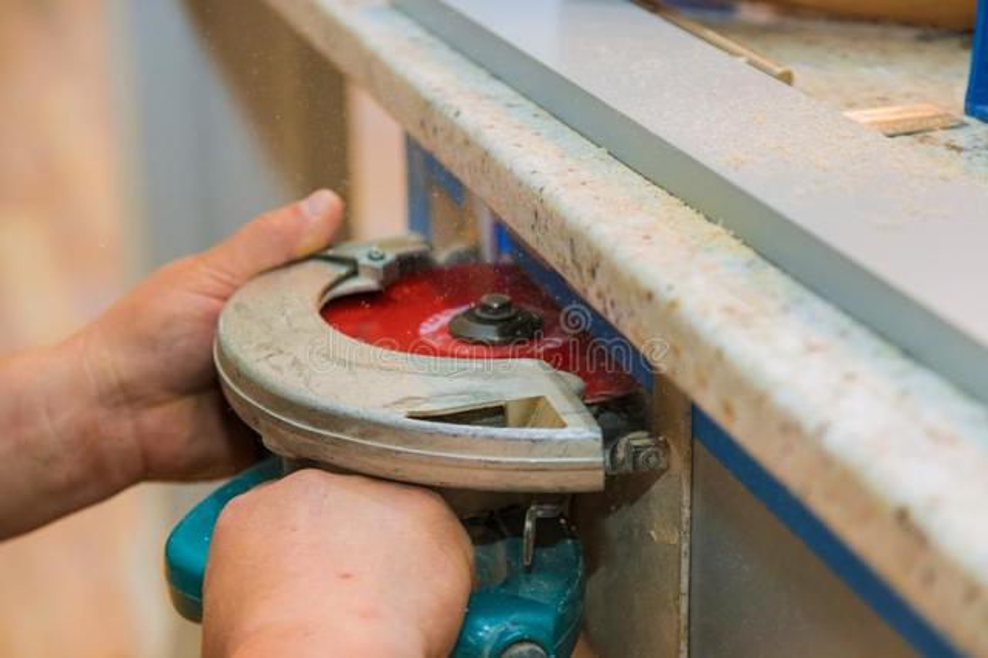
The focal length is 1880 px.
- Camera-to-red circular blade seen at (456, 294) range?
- The red circular blade seen at (456, 294) sits 89.0 centimeters from the camera.
